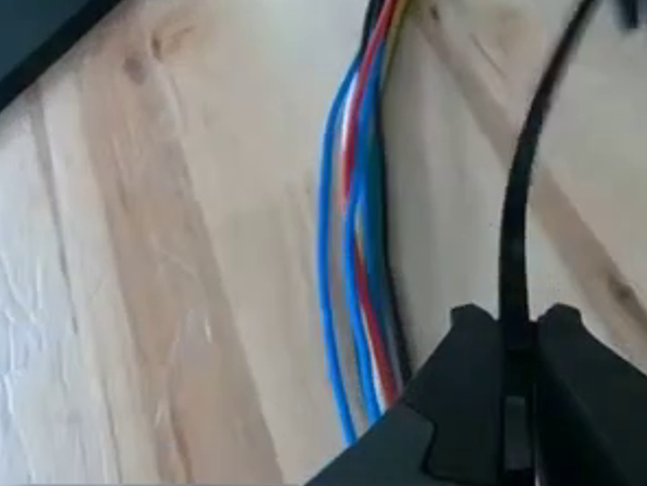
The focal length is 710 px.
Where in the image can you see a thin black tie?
(523,191)

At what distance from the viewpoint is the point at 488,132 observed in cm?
18.2

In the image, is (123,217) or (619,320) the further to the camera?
(123,217)

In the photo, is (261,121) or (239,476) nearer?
(239,476)

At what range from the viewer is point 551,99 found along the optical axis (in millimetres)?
178

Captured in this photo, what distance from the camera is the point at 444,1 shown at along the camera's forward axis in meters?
0.21

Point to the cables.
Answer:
[368, 213]

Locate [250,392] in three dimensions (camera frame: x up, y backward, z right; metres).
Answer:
(-0.036, -0.176, -0.017)

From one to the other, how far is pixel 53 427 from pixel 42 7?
16.3 cm

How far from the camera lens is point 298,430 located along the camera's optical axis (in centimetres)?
16.5

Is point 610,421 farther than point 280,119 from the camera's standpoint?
No

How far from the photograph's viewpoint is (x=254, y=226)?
0.20 meters

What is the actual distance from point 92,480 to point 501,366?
0.13m

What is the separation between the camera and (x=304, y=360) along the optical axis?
6.82 inches

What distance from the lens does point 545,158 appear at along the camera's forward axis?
0.562 feet

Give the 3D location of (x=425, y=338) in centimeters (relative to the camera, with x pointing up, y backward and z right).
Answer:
(-2.2, -16.2, 2.4)

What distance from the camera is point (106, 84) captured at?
26.1 cm

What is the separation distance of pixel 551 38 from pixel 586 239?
0.214 feet

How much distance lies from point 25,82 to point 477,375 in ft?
0.80
